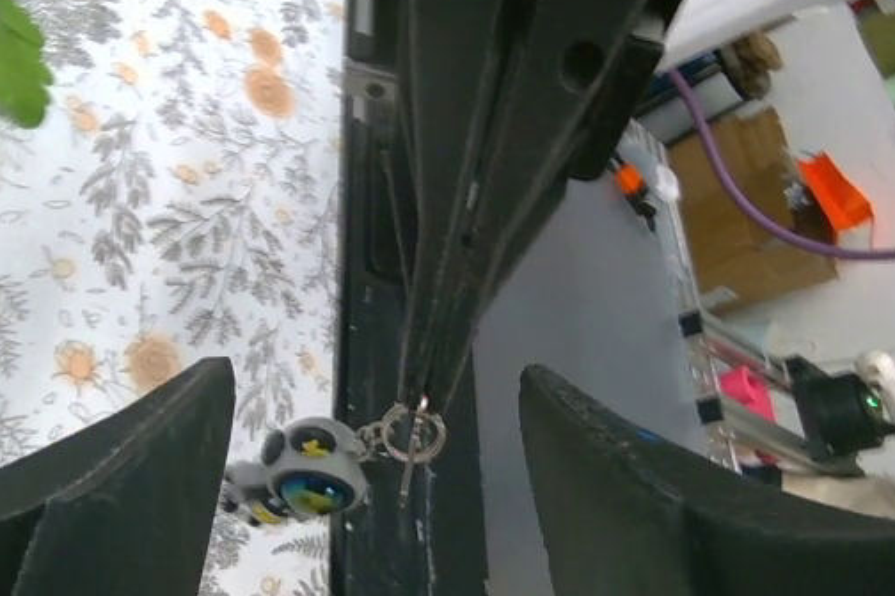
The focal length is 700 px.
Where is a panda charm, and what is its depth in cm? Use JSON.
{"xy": [306, 476], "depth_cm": 17.5}
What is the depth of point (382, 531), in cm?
41.5
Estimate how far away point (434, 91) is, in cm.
14.1
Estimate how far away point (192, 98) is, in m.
0.433
